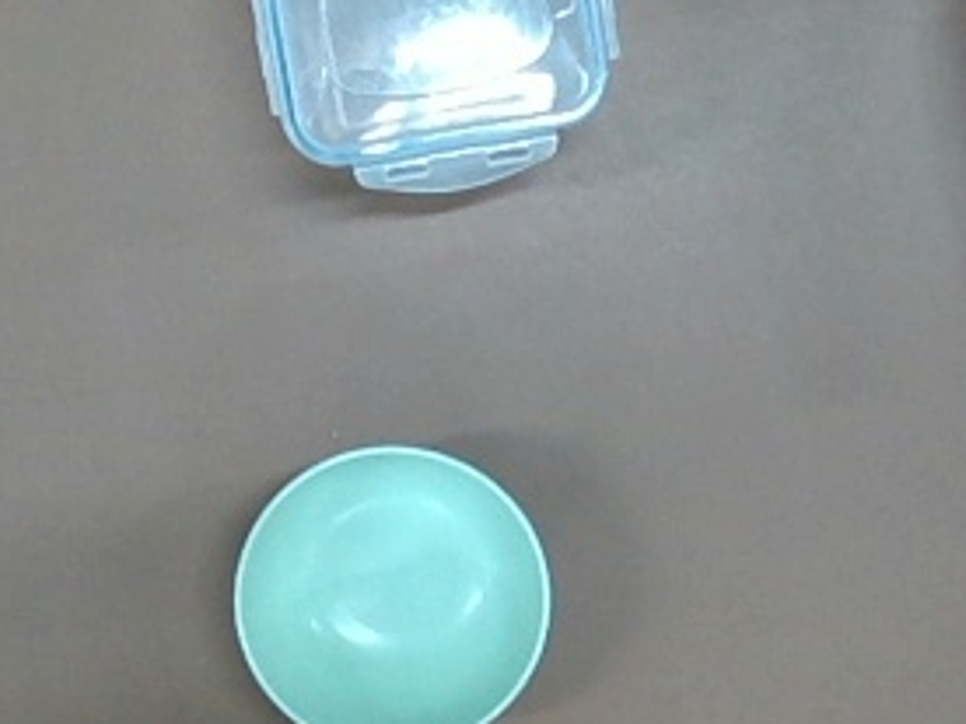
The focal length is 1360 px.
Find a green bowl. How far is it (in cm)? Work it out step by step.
Position in the image: (390, 568)
Opposite edges: (236, 601), (547, 601)
Apparent size = 547 - 236 = 311 px
True size: about 13.4 cm
Depth = focal length * true size / apparent size = 1360 * 13.4 / 311 = 58.6 cm
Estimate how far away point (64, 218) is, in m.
0.598
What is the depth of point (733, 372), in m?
0.612
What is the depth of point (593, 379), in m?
0.611
